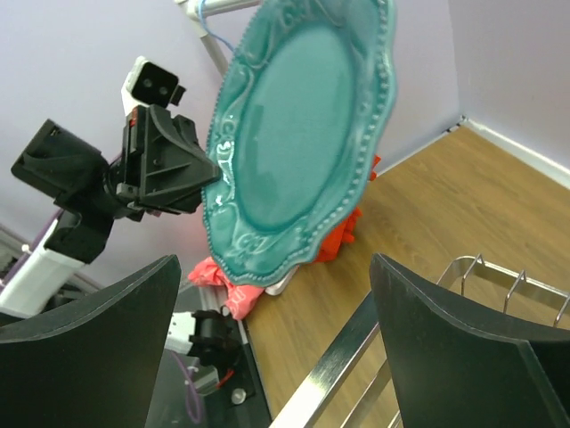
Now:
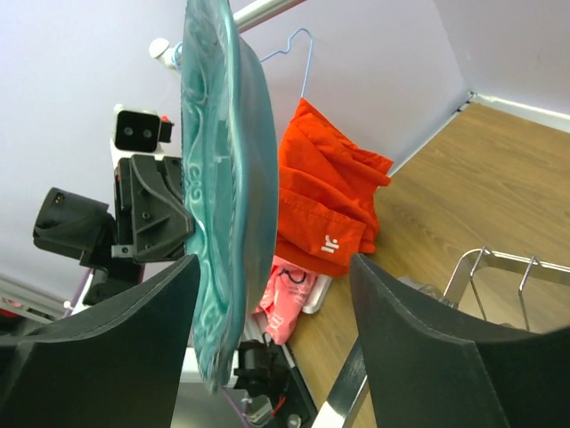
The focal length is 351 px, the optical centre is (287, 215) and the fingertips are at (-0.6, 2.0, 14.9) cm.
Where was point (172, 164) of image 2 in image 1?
[185, 123]
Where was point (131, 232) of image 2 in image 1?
[138, 175]
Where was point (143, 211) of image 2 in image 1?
[155, 158]
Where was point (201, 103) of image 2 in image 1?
[256, 68]
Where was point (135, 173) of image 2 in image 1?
[154, 121]
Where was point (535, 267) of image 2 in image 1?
[521, 281]
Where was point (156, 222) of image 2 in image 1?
[170, 168]
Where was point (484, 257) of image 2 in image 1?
[476, 265]
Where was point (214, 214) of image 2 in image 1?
[242, 167]
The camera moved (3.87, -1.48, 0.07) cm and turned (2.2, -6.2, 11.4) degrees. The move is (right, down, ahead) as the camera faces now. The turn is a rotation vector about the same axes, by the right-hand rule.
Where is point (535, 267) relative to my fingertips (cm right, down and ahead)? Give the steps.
Same point in image 1: (521, 281)
Lens distortion: small
Corrected for the turn = (521, 281) rotated by (-2.2, 6.2, -11.4) degrees = (593, 245)
Disparity in x = 593 − 535 = 58 px
Pixels from centre = 593 − 287 = 306 px
Depth = (focal length × move right − pixels from centre × move ahead) / disparity = (351 × 3.87 − 306 × 0.07) / 58 = (1358.37 − 21.42) / 58 = 1336.95 / 58 = 23.1 cm
Right of the camera ≈ 16.6 cm
Down from the camera ≈ 3.4 cm
Offset = (right, down, depth) − fingertips = (16.6, 3.4, 23.1) − (-0.6, 2.0, 14.9) = (17.2, 1.4, 8.2) cm
Between the fingers? no
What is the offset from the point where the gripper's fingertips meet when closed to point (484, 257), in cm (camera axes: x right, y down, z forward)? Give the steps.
Same point in image 1: (476, 265)
Lens distortion: small
Corrected for the turn = (476, 265) rotated by (-2.2, 6.2, -11.4) degrees = (537, 237)
Disparity in x = 537 − 484 = 53 px
Pixels from centre = 537 − 287 = 250 px
Depth = (focal length × move right − pixels from centre × move ahead) / disparity = (351 × 3.87 − 250 × 0.07) / 53 = (1358.37 − 17.5) / 53 = 1340.87 / 53 = 25.3 cm
Right of the camera ≈ 14.4 cm
Down from the camera ≈ 3.0 cm
Offset = (right, down, depth) − fingertips = (14.4, 3.0, 25.3) − (-0.6, 2.0, 14.9) = (15.0, 1.0, 10.4) cm
Between the fingers? no
